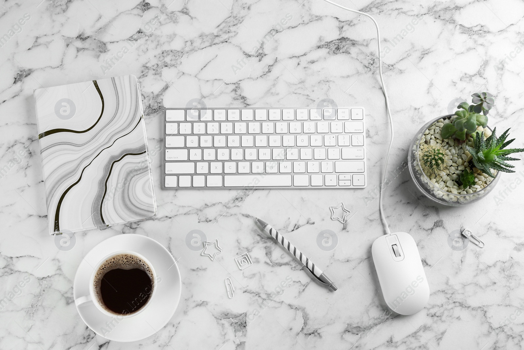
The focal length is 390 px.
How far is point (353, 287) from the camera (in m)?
0.549
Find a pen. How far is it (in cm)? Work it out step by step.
Position in the image: (298, 255)
Edge pixels: (255, 217), (335, 290)
Span in pixels = √((335 − 255)² + (290 − 217)²) = 108 px
Real span ≈ 15.0 cm
Depth = focal length × real span ÷ span in pixels = 390 × 15.0 ÷ 108 = 54.2 cm
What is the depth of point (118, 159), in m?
0.549
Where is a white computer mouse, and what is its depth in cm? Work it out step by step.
Position in the image: (400, 273)
Edge pixels: (389, 235), (413, 313)
Span in pixels = √((413 − 389)² + (313 − 235)²) = 82 px
Real span ≈ 10.8 cm
Depth = focal length × real span ÷ span in pixels = 390 × 10.8 ÷ 82 = 51.4 cm
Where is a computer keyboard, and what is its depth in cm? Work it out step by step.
Position in the image: (264, 148)
Edge pixels: (165, 148), (364, 148)
Span in pixels = 364 − 165 = 199 px
Real span ≈ 28.5 cm
Depth = focal length × real span ÷ span in pixels = 390 × 28.5 ÷ 199 = 55.9 cm
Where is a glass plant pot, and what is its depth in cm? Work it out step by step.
Position in the image: (434, 187)
Edge pixels: (410, 147), (471, 202)
Span in pixels = √((471 − 410)² + (202 − 147)²) = 82 px
Real span ≈ 10.9 cm
Depth = focal length × real span ÷ span in pixels = 390 × 10.9 ÷ 82 = 51.8 cm
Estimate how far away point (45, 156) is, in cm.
55.0
